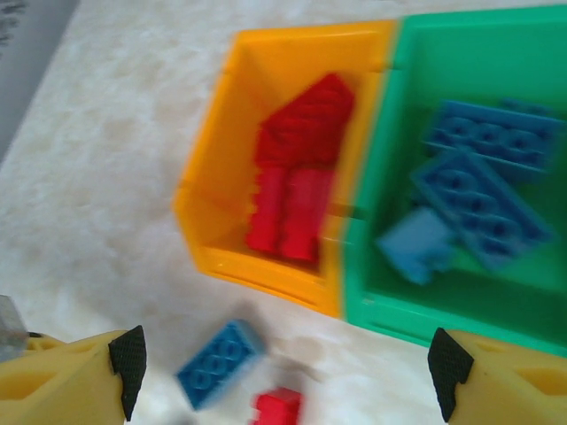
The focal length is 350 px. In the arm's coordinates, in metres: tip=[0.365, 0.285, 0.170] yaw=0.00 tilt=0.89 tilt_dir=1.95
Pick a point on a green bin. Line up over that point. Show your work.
Green bin: pixel (425, 62)
Spot straight below the gripper: (385, 345)
Offset right in the picture: about 0.052 m
Offset up in the picture: about 0.161 m
Picture right, in the arm's axes = (cos(yaw), sin(yaw)) = (cos(0.00), sin(0.00)) = (1.000, 0.000)
Picture up, in the arm's axes = (-sin(yaw), cos(yaw)) = (0.000, 1.000)
Move = offset right * picture right + offset up * picture up = 0.052 * (1.000, 0.000) + 0.161 * (0.000, 1.000) = (0.052, 0.161) m
Target = tip + move = (0.365, 0.285) + (0.052, 0.161) = (0.417, 0.446) m
Distance to move = sqrt(0.052^2 + 0.161^2) = 0.169 m
Lined up already (within 0.02 m)? 0.169 >= 0.02, so no
